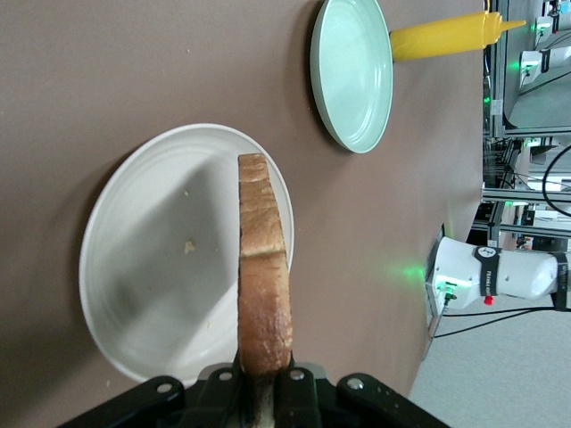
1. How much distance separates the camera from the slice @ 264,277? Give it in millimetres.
Approximately 112 millimeters
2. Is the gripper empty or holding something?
The gripper is holding a piece of bread.
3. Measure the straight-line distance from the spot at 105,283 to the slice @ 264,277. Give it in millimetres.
Approximately 151 millimeters
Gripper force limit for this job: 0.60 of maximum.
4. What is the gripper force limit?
0.60 of maximum
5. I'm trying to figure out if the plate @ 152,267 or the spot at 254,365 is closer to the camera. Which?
The spot at 254,365
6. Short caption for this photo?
Robot gripper holding bread over a plate
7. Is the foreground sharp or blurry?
The foreground is mostly sharp, with the plates and bread clearly visible.
